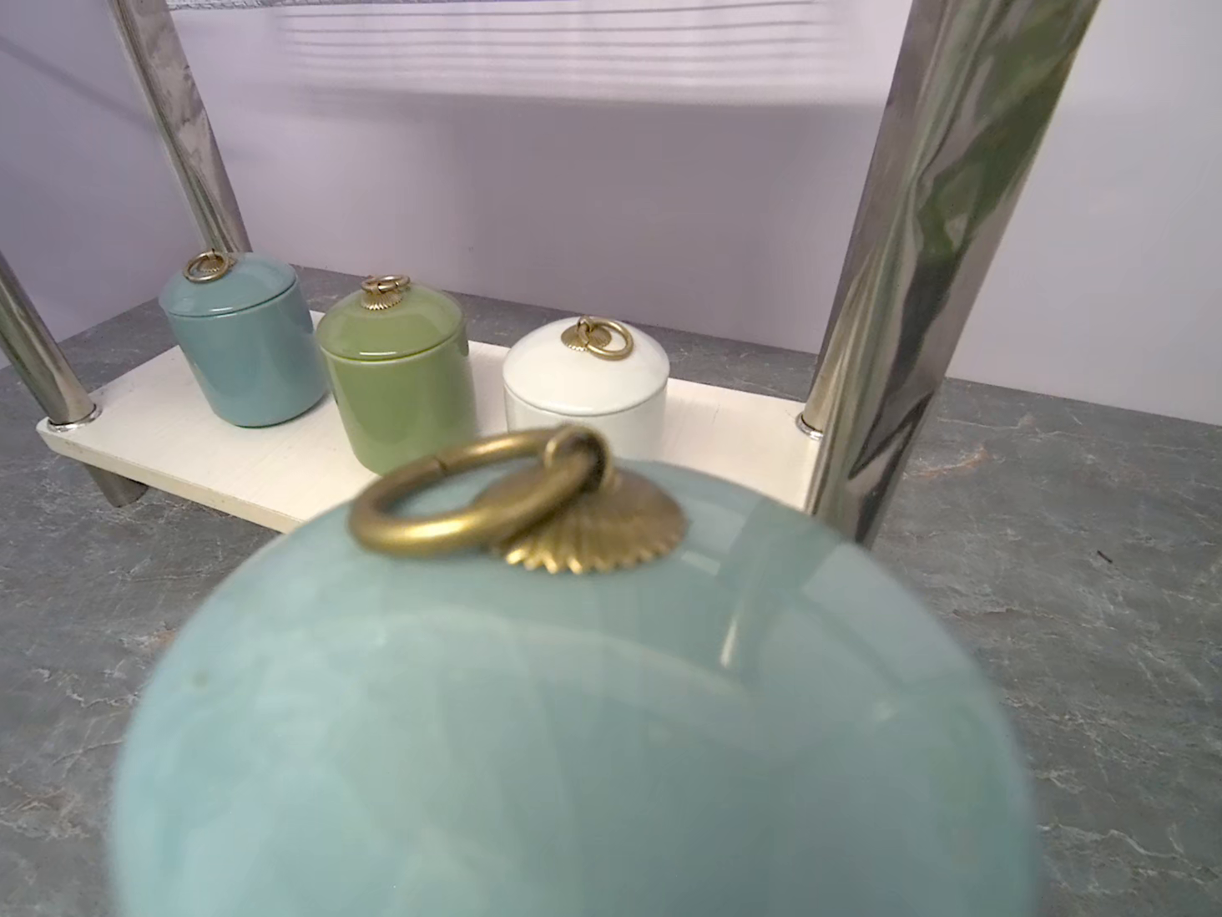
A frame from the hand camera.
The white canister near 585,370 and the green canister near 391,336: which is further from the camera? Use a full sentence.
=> Of the pair the white canister near 585,370 and the green canister near 391,336, the one farther out is the green canister.
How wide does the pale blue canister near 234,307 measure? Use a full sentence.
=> The breadth of the pale blue canister near 234,307 is about 0.073 m.
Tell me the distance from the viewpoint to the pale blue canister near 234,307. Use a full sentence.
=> The range from the camera to the pale blue canister near 234,307 is 0.312 m.
